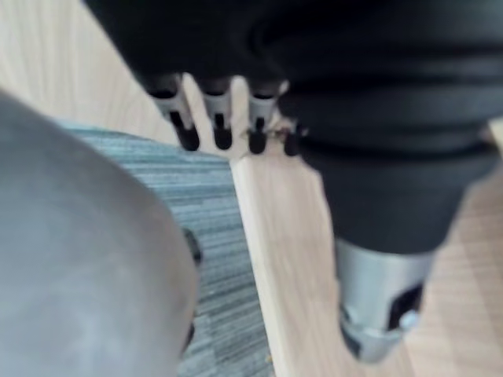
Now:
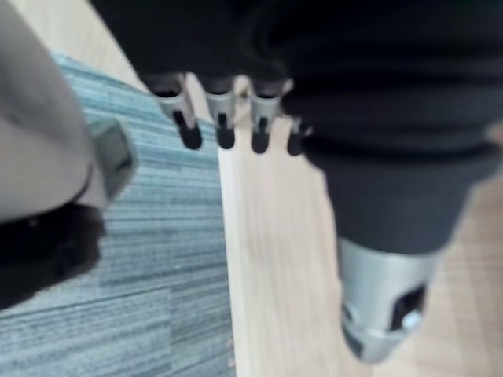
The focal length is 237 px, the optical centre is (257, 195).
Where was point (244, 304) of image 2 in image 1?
[277, 320]
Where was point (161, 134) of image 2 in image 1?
[181, 173]
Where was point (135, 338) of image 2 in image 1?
[184, 363]
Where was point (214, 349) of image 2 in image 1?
[254, 365]
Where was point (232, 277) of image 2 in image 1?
[261, 295]
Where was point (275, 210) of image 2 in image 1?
[294, 227]
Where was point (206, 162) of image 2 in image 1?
[224, 190]
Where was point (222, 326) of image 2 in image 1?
[258, 343]
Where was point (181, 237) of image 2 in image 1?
[211, 265]
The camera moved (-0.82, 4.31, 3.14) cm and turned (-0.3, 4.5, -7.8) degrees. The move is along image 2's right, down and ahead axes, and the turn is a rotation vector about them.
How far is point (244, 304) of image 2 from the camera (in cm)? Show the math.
Match in image 1: (277, 320)
Lens distortion: small
With the camera's turn undone = (277, 320) rotated by (0.3, -4.5, 7.8) degrees = (241, 319)
Parallax in y = 319 - 304 = 15 px
Pixels from centre = 319 - 195 = 124 px
Depth = (focal length * move down - pixels from centre * move ahead) / parallax = (237 * 4.31 - 124 * 3.14) / 15 = (1021.47 - 389.36) / 15 = 632.11 / 15 = 42.1 cm
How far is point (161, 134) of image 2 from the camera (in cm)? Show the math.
Match in image 1: (181, 173)
Lens distortion: small
With the camera's turn undone = (181, 173) rotated by (0.3, -4.5, 7.8) degrees = (164, 159)
Parallax in y = 159 - 134 = 25 px
Pixels from centre = 159 - 195 = -36 px
Depth = (focal length * move down - pixels from centre * move ahead) / parallax = (237 * 4.31 - (-36) * 3.14) / 25 = (1021.47 - (-113.04)) / 25 = 1134.51 / 25 = 45.4 cm
